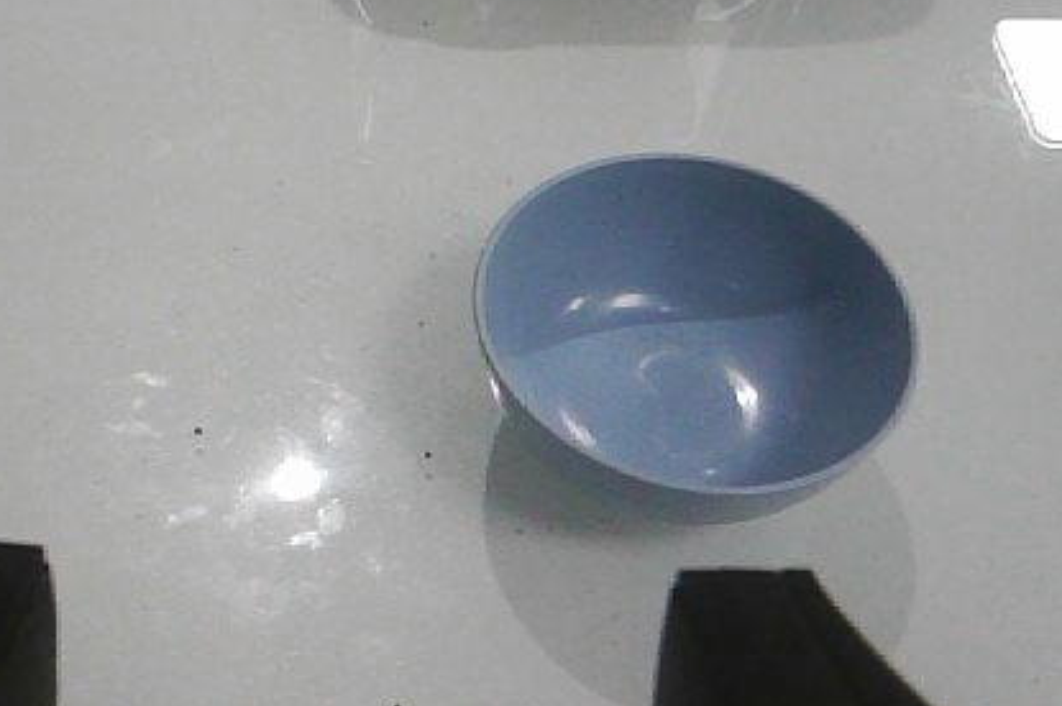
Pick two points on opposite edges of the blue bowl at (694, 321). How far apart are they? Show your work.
Actual span: about 13.2 cm
Edges: (485, 256), (905, 396)
Span in the image = sqrt((905 - 485)^2 + (396 - 256)^2) = 443 px
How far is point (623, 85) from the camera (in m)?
0.533
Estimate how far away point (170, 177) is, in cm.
50.0
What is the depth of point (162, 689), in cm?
37.1
